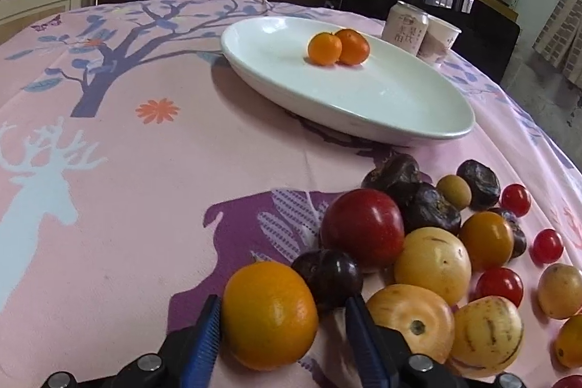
If air were blown at the white oval plate at <416, 115> from the outside inward toward the photo's middle, which way would the white oval plate at <416, 115> be pushed, right or left?
=> left
If air were blown at the white oval plate at <416, 115> from the outside inward toward the photo's middle, which way would the white oval plate at <416, 115> be pushed, right or left?
=> left
